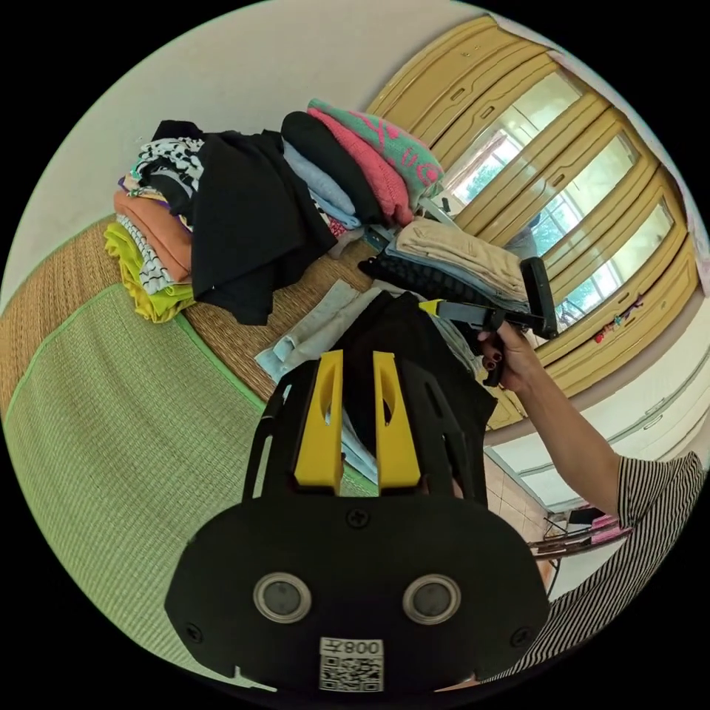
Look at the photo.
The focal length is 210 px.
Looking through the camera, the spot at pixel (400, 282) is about 0.590 metres away.
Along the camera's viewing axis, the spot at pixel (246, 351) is 0.352 metres out.
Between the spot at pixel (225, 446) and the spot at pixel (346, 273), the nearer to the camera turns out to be the spot at pixel (225, 446).
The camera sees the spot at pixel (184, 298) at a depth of 0.276 metres.
